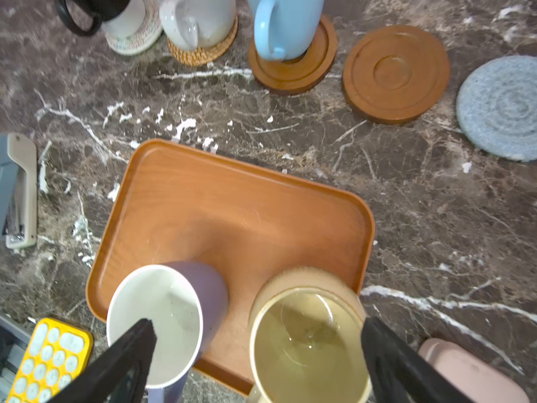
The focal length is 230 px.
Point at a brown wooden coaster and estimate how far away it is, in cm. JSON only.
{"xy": [396, 69], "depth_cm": 25.7}
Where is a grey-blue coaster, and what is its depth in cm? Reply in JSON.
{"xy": [519, 97], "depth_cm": 23.0}
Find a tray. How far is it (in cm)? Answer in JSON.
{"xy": [210, 209], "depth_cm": 27.9}
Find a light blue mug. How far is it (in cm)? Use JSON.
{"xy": [286, 20], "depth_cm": 21.8}
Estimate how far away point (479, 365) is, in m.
0.19
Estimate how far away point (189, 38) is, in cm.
24.9
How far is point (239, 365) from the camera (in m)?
0.25
